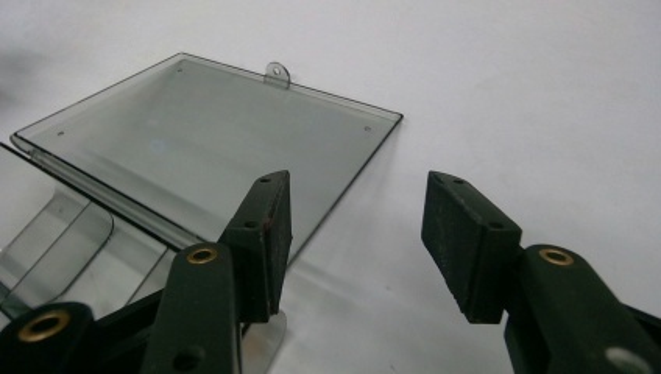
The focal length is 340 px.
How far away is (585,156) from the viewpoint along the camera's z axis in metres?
0.170

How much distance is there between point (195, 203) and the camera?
0.642 ft

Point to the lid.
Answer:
(211,133)

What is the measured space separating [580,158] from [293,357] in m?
0.169

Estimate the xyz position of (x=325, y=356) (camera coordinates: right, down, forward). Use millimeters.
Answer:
(-2, 73, 145)

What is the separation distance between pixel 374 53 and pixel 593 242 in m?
0.167

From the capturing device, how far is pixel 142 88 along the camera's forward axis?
0.843 ft

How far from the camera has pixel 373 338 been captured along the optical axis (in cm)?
14.6

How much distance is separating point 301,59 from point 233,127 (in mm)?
71

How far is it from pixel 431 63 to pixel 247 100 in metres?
0.124

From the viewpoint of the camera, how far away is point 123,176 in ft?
0.707

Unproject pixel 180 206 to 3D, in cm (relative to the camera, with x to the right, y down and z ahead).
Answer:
(-8.7, 1.2, 19.7)

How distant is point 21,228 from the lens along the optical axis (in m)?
0.206

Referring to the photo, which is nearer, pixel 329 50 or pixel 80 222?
pixel 80 222

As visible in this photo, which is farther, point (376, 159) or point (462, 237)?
point (376, 159)

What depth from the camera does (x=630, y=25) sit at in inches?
8.09

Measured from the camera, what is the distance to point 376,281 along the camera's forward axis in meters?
0.157

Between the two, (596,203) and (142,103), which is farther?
(142,103)
